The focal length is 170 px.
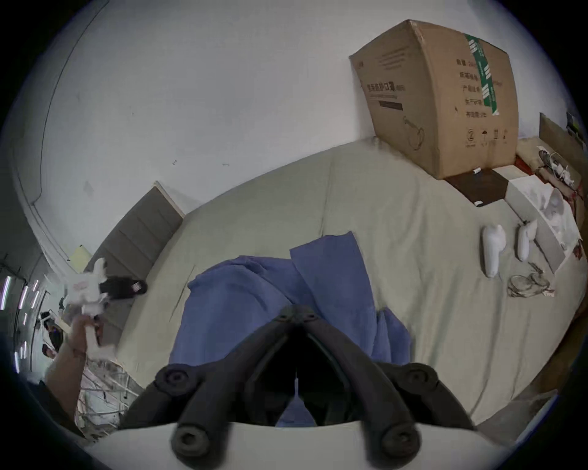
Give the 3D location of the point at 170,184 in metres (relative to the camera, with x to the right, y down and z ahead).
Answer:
(-0.933, -0.389, 1.068)

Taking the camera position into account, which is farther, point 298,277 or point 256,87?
point 256,87

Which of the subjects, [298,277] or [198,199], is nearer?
[298,277]

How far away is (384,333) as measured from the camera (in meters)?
0.218

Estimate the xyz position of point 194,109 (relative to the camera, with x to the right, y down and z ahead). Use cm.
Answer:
(-58.9, -74.3, 73.9)

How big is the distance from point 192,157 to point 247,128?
42.4 cm

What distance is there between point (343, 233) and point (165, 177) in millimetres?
1314

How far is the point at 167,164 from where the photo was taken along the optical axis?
96.0 cm

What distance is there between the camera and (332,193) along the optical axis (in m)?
0.566

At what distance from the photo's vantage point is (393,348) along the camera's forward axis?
0.648ft

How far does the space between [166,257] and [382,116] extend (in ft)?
4.486

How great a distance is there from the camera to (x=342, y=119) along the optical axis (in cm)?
81.2

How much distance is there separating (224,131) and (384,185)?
0.912 meters

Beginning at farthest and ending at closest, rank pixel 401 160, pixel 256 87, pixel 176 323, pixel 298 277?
pixel 256 87 > pixel 401 160 > pixel 176 323 > pixel 298 277

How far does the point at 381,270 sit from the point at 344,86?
3.116 feet

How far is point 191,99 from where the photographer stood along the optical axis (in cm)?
69.2

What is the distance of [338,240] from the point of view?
40.4 centimetres

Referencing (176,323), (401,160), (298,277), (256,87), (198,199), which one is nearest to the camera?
(298,277)

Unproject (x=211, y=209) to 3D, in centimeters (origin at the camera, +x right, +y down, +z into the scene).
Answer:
(-50.9, -15.9, 99.4)

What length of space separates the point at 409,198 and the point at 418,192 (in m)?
0.039

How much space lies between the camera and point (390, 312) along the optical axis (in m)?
0.245

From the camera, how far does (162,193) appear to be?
3.516 feet
